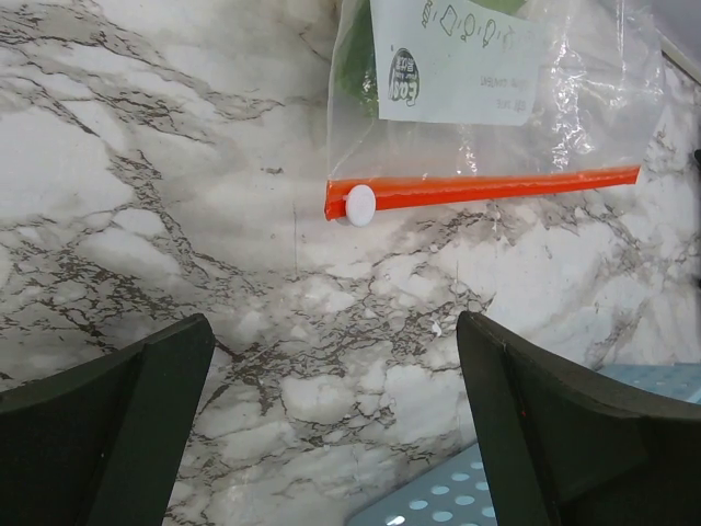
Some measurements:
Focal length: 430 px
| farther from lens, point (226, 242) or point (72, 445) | point (226, 242) |
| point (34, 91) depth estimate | 15.0 centimetres |
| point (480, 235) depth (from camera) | 27.8 centimetres |
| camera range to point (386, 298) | 23.0 centimetres |
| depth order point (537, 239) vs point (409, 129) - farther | point (537, 239) |
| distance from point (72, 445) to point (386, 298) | 17.0 centimetres |
